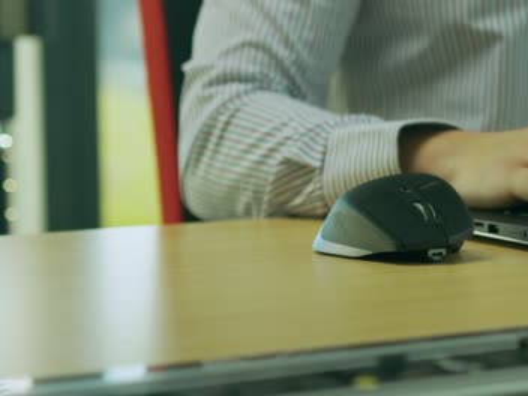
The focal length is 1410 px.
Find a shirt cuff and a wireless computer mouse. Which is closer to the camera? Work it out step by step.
Shirt cuff: at (366, 153), depth: about 119.9 cm
Wireless computer mouse: at (396, 219), depth: about 91.4 cm
Depths: 91.4 < 119.9
Closer: wireless computer mouse
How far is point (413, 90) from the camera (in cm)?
159.6
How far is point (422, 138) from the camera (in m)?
1.217
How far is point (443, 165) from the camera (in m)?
1.172
